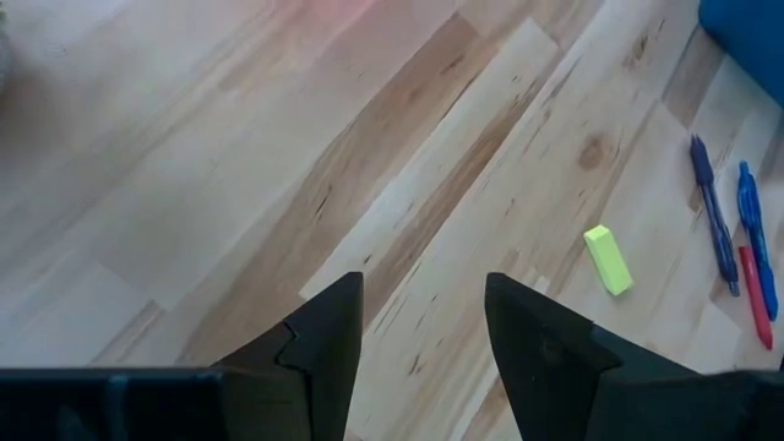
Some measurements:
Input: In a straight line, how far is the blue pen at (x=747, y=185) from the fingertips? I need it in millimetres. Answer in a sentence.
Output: The fingertips are 404 millimetres from the blue pen at (x=747, y=185).
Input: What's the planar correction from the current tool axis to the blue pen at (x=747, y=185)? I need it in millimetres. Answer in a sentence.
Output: Aligning the claw with the blue pen at (x=747, y=185) in the gripper's frame takes 312 millimetres right and 34 millimetres down.
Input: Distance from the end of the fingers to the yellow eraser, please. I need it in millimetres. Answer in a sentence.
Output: The gap is 237 millimetres.
